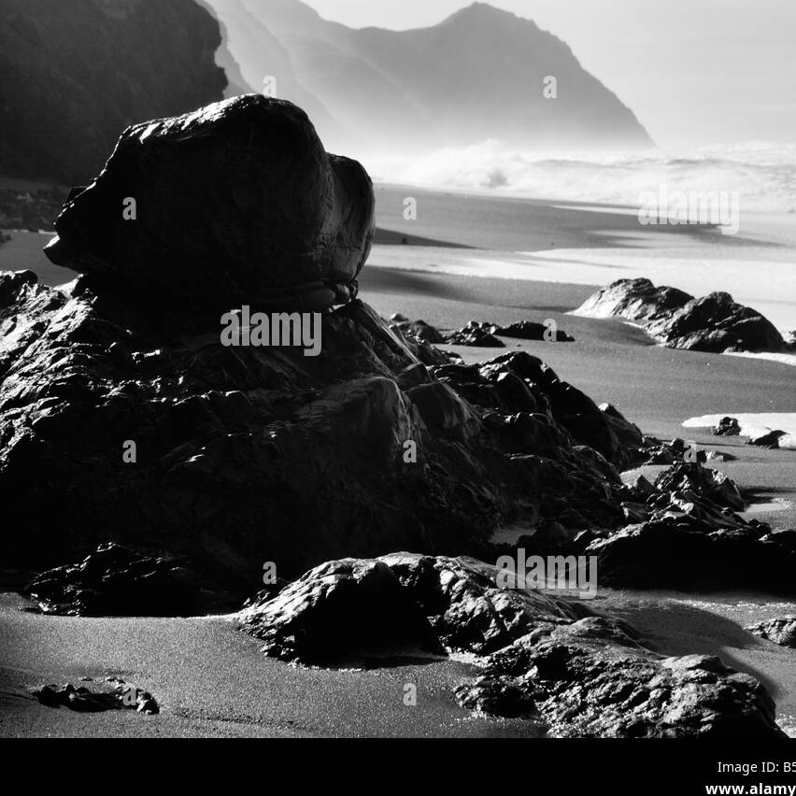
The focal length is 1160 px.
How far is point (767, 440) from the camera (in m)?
8.37
